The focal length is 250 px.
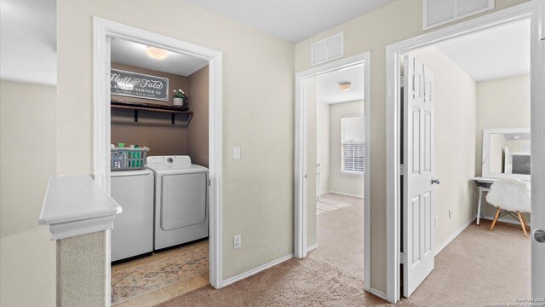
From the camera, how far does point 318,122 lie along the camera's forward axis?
6684 mm

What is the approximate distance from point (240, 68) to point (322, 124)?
4.69 meters

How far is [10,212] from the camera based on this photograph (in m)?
1.03

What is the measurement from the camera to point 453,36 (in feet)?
5.62

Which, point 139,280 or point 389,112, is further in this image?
point 139,280

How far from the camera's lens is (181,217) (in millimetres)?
3152

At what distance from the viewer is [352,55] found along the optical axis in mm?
2271

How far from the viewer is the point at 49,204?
61 centimetres

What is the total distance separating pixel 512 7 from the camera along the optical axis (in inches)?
57.9

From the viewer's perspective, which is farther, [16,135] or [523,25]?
[523,25]

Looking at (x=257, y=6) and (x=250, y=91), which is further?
(x=250, y=91)

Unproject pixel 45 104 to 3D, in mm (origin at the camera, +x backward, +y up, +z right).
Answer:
(-1297, 253, -1175)

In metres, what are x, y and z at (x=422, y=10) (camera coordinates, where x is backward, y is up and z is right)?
(-1.83, 1.04, 1.10)

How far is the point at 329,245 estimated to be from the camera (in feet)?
10.7

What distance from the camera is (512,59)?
3299 mm

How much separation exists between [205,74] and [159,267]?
2.56m

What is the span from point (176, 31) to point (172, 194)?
1.87m

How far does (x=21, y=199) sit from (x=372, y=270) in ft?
7.81

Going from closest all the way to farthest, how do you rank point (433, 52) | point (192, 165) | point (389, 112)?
point (389, 112), point (433, 52), point (192, 165)

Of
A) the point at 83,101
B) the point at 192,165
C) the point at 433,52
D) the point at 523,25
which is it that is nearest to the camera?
the point at 83,101

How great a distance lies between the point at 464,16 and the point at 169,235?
3.47 metres

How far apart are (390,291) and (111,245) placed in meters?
2.72

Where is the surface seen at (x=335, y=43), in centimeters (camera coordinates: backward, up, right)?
(-240, 106, 61)
